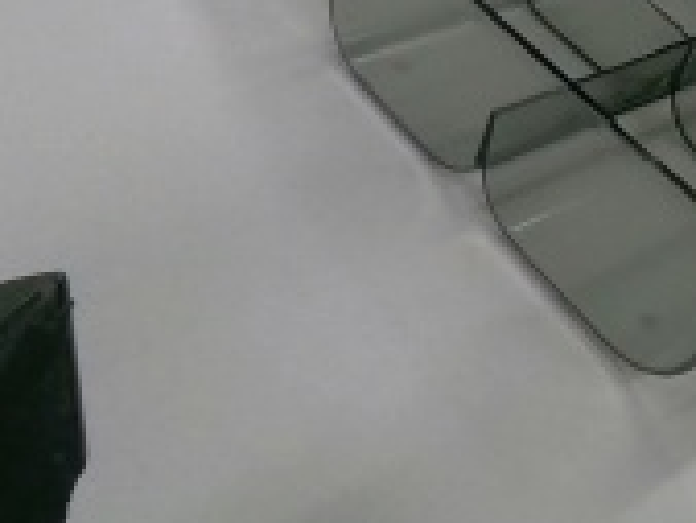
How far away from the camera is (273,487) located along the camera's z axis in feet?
0.496

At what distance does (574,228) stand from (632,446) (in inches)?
1.66

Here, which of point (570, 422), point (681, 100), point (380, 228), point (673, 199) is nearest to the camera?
point (673, 199)

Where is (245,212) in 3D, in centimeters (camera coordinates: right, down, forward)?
(-2.1, -1.0, 18.9)

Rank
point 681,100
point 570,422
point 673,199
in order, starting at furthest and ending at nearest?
point 681,100
point 570,422
point 673,199

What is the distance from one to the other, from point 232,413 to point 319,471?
0.061 feet

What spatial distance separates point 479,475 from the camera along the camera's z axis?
0.156 meters

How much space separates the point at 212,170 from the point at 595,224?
83 mm

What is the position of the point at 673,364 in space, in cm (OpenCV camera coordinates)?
(6.0, 1.9, 16.2)

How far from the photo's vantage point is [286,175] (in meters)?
0.197

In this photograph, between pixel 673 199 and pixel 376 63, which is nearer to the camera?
pixel 673 199

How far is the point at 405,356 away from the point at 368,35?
0.079m

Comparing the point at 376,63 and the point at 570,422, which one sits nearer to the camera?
the point at 570,422

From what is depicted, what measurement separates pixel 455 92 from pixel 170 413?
86 mm

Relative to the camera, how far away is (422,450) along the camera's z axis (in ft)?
0.520

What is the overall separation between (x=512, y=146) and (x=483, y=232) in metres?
0.025

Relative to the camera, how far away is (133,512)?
14.6 centimetres

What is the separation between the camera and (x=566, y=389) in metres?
0.170

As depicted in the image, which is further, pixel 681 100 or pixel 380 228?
pixel 681 100

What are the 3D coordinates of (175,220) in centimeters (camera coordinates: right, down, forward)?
(-3.5, -0.8, 18.6)

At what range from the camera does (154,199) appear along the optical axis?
0.188m

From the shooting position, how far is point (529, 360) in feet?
0.568

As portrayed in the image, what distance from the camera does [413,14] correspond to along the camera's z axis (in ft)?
0.614
